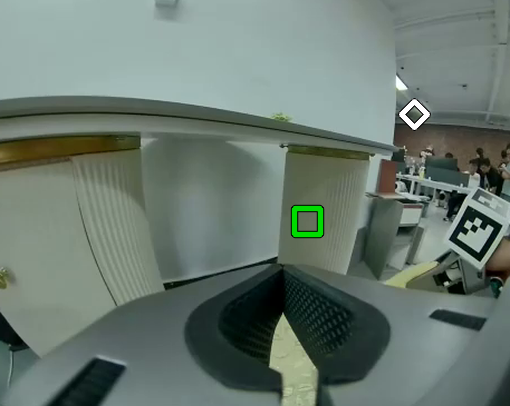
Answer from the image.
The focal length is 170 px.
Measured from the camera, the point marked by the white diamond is three hundred nineteen centimetres away.
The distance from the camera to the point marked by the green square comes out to forty-eight centimetres.
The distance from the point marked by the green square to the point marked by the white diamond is five hundred eighty-five centimetres.
